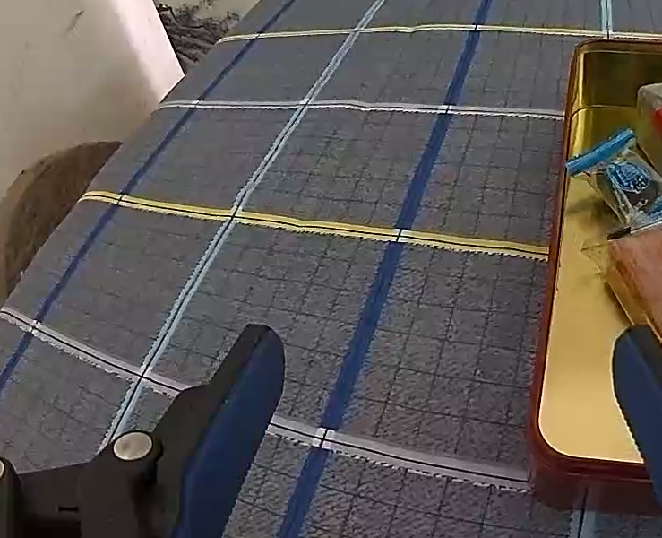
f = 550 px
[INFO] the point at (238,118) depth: 15.6 in
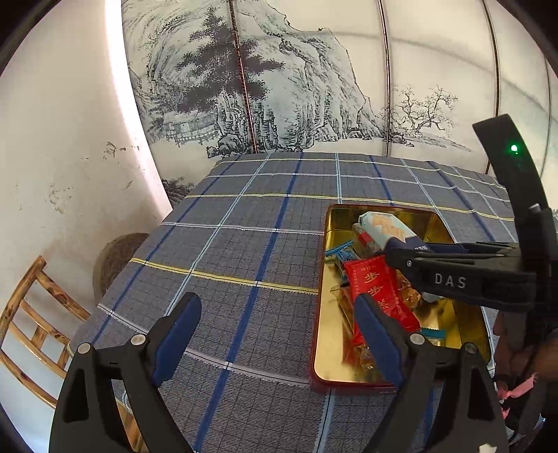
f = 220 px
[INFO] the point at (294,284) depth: 10.3 in
